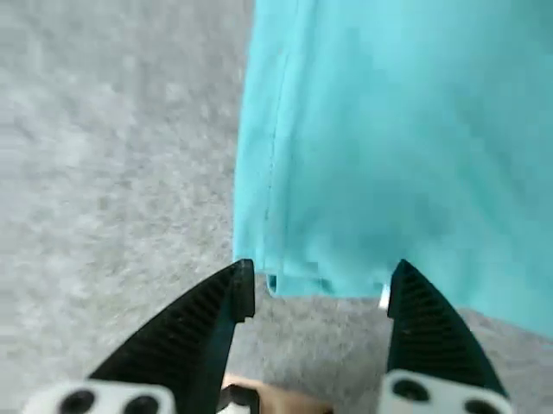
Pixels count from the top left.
<question>Given point 519,283 and point 157,329, return the one farther from the camera.</question>
<answer>point 519,283</answer>
<question>How far off is point 162,59 from whoever took this picture? Measure in inches. Just the number.</question>
<answer>5.0</answer>
<question>Range to point 541,130? Measure in inches. Just the number.</question>
<answer>5.0</answer>
<question>Please tell me the depth of point 162,265 as seen from the camera. Measure in inches. Just the number.</question>
<answer>6.2</answer>
<question>is point 230,189 closer than 9 inches to the camera
(Y/N)</question>
<answer>Y</answer>
<question>depth from camera for point 177,161
Measure in inches. Just the number.</question>
<answer>5.5</answer>
<question>How far apart are point 162,59 and point 157,329 in real space, point to point? Measure in inches. Just the number.</question>
<answer>3.3</answer>
